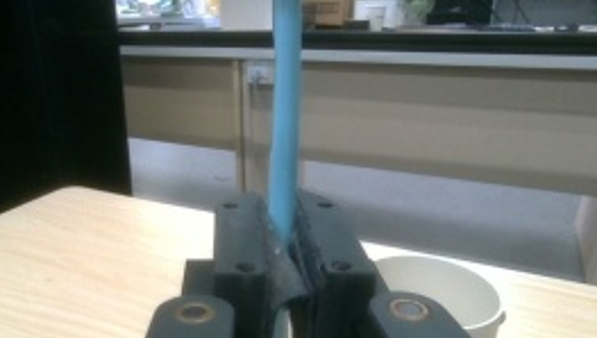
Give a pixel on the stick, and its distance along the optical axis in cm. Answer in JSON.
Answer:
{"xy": [282, 73], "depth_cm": 10.0}

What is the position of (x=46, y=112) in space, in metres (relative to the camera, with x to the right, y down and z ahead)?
(-0.749, -0.172, 1.391)

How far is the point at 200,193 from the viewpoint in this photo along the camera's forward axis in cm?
226.8

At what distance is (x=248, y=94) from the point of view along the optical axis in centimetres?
170.2

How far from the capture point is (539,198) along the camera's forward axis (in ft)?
7.24

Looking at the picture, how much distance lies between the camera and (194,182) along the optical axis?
7.849 ft

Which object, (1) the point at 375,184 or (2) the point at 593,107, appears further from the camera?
(1) the point at 375,184

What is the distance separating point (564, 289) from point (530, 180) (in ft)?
3.60

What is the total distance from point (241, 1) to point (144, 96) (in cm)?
53.6

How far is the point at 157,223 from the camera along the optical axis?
1.841 feet

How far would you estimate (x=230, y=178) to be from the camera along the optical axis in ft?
8.06

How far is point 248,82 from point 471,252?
37.78 inches

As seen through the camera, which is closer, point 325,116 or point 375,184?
point 325,116

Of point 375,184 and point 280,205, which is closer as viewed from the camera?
point 280,205

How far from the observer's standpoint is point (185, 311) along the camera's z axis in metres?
0.07

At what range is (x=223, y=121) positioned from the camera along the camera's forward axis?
69.89 inches

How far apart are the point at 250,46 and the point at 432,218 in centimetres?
112.8

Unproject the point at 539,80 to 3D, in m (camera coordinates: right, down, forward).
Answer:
(0.611, -0.225, 1.383)
